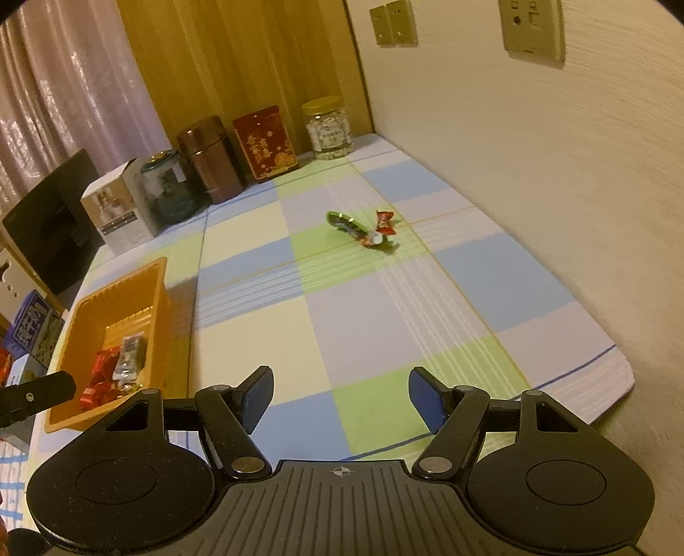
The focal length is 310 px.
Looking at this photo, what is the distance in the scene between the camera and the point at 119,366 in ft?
1.195

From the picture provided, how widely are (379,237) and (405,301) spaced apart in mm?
102

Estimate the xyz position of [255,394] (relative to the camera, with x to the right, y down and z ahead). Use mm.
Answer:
(-30, 35, 109)

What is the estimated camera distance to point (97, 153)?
3.905 ft

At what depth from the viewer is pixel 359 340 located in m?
0.343

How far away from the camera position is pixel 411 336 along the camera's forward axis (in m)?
0.329

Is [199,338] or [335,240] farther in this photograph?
[335,240]

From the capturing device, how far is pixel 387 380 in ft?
0.991

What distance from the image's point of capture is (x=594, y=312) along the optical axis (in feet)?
0.900

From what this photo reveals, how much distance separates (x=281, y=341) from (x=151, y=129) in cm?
149.8

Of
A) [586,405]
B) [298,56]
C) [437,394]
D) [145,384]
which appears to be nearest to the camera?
[437,394]

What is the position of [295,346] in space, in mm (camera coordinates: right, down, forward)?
(-49, 55, 357)

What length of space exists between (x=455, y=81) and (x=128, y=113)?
1.554 m

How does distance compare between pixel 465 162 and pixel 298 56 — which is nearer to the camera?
pixel 465 162

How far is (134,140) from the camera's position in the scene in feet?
4.047

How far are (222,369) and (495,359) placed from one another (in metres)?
0.302

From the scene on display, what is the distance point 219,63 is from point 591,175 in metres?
0.741

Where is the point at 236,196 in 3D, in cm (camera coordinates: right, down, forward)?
(-23.8, -23.4, 68.9)

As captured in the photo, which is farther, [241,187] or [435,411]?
[241,187]

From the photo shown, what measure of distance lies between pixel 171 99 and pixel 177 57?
0.106m

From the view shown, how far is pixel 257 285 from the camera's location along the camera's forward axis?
447 millimetres

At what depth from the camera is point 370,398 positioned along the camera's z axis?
0.292 m

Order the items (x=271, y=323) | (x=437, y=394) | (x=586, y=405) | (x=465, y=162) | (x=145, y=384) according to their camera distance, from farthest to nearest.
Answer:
(x=465, y=162) > (x=271, y=323) > (x=145, y=384) > (x=586, y=405) > (x=437, y=394)
